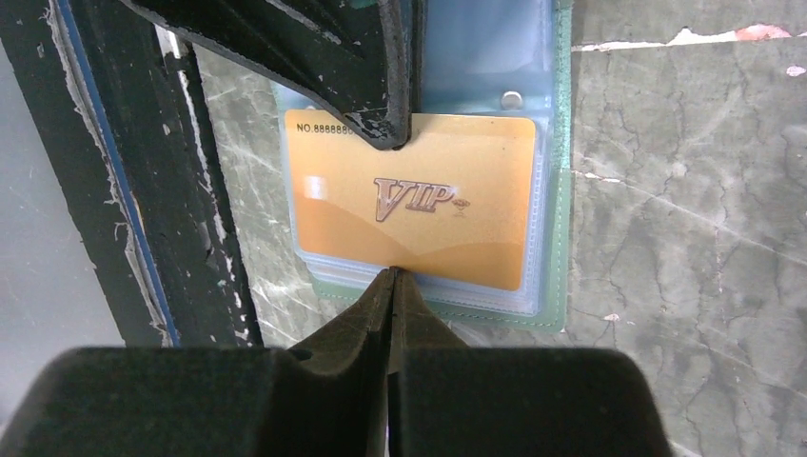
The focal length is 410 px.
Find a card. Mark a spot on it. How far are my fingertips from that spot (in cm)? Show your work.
Where the fingertips would meet: pixel (394, 278), depth ~ 14.9 cm
Card: pixel (419, 208), depth ~ 13.7 cm
Forward = object depth - fingertip depth = 13.7 - 14.9 = -1.2 cm
Right of the fingertips ~ 0.8 cm
Down from the fingertips ~ -2.4 cm
Total distance = sqrt(forward**2 + right**2 + down**2) = sqrt((-1.2)**2 + 0.8**2 + (-2.4)**2) = 2.8 cm
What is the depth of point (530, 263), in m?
0.13
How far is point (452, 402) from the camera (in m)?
0.03
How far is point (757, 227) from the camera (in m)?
0.11
